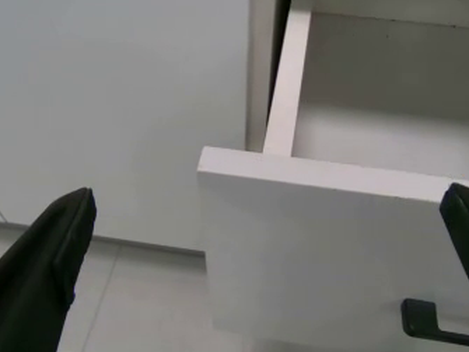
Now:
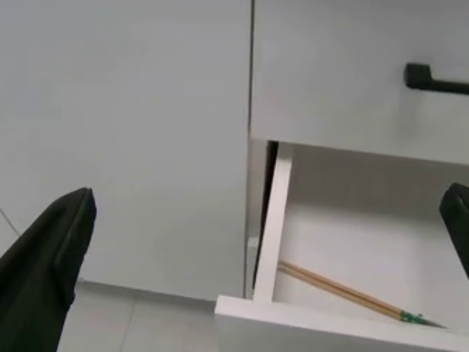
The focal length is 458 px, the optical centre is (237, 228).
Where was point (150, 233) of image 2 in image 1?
[123, 147]
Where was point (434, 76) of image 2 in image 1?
out of view
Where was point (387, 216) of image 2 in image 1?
[428, 121]
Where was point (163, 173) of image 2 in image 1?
[133, 45]
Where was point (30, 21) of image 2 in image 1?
out of view
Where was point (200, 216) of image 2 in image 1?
[187, 116]
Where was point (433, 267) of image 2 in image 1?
out of view
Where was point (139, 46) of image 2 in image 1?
out of view
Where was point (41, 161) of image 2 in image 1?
out of view
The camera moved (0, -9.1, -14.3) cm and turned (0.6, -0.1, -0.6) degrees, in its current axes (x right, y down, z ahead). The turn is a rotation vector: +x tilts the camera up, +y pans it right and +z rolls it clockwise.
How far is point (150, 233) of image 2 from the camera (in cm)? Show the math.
In image 1: (123, 147)
Lens distortion: small
Corrected for the turn = (123, 147) rotated by (-0.6, 0.1, 0.6) degrees = (125, 151)
Shift in y = 151 - 233 = -82 px
Pixels from centre = 151 - 228 = -77 px
Depth = (focal length * move down - pixels from centre * move ahead) / shift = (458 * (-9.1) - (-77) * (-14.3)) / (-82) = (-4167.8 - 1101.1) / (-82) = -5268.9 / (-82) = 64.3 cm
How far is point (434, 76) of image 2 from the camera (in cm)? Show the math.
In image 1: out of view, so can't triangulate
Estimated depth: about 39.3 cm
